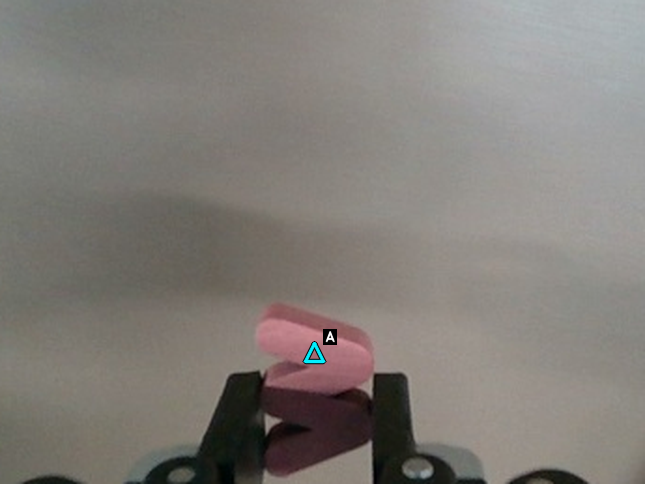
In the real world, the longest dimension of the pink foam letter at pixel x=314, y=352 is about 2.3 cm.
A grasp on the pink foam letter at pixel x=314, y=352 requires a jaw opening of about 1.5 cm.
